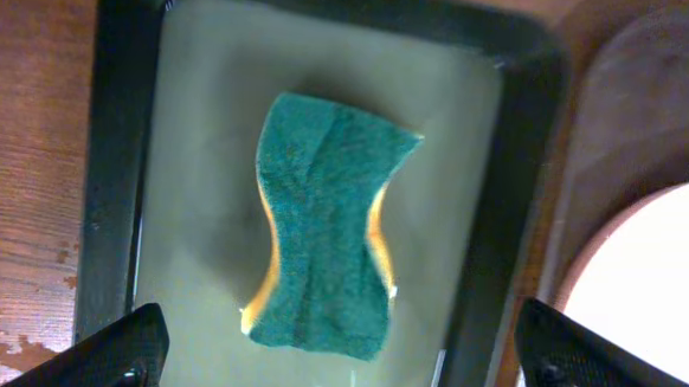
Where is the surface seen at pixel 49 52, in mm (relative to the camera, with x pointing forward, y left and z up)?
(183, 143, 68)

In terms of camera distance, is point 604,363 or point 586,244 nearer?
point 604,363

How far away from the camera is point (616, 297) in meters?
0.23

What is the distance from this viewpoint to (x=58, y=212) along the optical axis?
7.66 inches

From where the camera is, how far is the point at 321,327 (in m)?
0.18

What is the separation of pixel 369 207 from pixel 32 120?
0.17m

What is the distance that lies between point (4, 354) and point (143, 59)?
0.17m

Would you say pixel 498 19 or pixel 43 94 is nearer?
pixel 498 19

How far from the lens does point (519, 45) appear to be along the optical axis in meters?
0.17

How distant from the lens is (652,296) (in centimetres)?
22.7

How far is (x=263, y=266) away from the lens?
0.20 meters

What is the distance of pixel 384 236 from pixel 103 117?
14.1 centimetres

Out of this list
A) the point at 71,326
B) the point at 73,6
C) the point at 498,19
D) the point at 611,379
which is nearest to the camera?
the point at 611,379

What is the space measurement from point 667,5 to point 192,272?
288 millimetres

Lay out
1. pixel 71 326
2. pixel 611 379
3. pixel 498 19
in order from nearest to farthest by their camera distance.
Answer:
pixel 611 379, pixel 498 19, pixel 71 326

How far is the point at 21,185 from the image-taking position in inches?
7.52

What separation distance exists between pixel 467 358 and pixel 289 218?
125mm

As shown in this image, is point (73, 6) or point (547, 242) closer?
point (73, 6)

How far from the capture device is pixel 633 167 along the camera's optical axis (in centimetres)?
21.3

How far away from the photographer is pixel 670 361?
0.773ft

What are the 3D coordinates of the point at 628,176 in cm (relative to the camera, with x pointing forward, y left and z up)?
(21.3, -15.9, 0.9)

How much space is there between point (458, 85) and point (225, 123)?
0.395 ft

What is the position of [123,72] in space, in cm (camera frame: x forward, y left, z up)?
(16.2, 9.4, 5.2)
